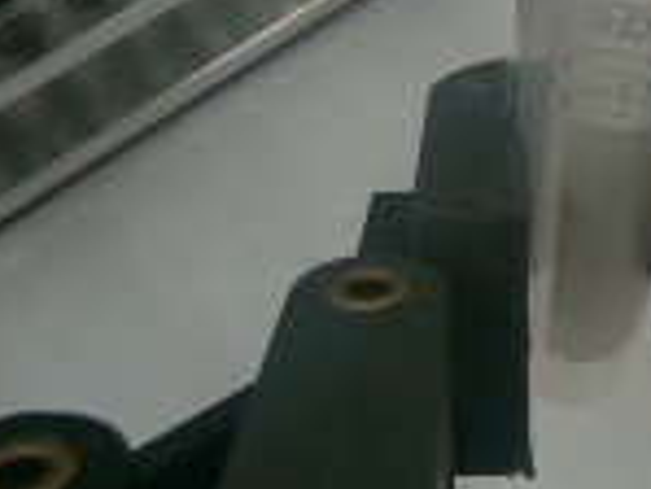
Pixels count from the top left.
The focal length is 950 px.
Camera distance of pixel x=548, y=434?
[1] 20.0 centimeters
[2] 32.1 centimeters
1

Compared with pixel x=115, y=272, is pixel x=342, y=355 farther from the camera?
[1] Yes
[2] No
2

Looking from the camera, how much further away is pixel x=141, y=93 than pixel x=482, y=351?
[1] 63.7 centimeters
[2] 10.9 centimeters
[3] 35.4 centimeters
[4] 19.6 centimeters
4

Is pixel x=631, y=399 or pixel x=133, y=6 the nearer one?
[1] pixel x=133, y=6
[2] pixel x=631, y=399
2

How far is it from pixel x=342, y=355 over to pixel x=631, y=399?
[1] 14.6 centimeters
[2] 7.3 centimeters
1

